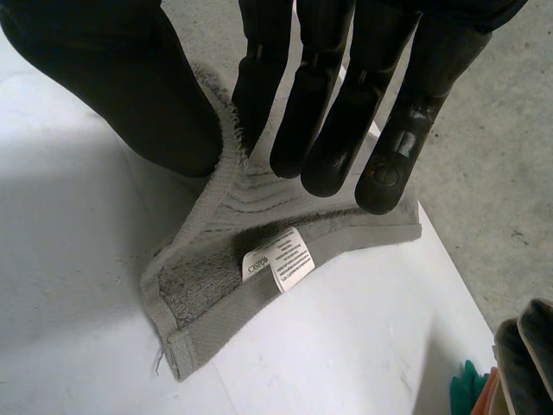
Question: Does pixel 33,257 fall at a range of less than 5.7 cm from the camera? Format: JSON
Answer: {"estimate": false}

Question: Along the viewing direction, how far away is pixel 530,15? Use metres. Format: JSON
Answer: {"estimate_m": 0.491}

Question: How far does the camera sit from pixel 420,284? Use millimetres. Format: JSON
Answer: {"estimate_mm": 395}

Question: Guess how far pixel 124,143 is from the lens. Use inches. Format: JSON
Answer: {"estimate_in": 6.5}

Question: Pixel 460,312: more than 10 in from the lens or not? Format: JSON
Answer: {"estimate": true}

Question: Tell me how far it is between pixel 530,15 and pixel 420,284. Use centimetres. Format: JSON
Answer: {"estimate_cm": 43.2}

